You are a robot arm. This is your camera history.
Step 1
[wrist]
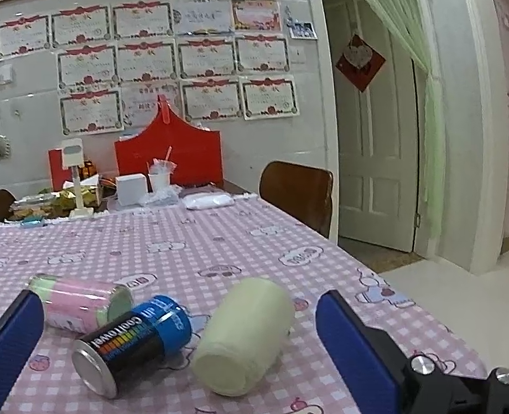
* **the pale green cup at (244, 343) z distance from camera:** 0.9 ft
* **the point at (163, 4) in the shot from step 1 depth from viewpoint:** 4.3 ft
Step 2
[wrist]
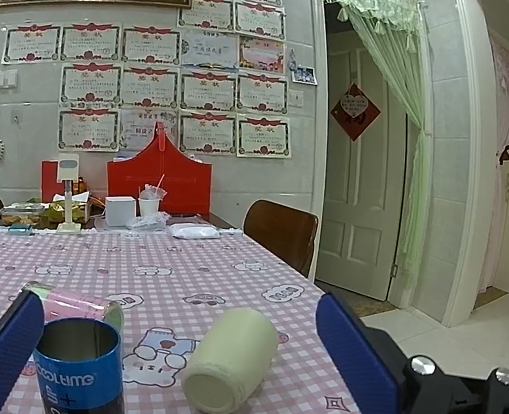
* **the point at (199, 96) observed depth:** 4.9 ft
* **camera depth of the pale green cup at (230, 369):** 0.9 ft
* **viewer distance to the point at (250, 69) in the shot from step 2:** 5.1 ft
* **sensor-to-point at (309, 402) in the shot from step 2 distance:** 1.0 ft
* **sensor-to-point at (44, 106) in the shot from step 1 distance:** 4.0 ft
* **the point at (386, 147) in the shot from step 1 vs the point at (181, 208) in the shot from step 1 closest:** The point at (181, 208) in the shot from step 1
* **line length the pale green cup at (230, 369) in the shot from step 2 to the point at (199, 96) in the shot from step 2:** 4.6 ft
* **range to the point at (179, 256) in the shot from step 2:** 2.6 ft
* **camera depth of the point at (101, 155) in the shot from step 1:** 4.4 ft
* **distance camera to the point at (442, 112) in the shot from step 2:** 6.4 ft
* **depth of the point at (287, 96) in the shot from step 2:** 5.4 ft
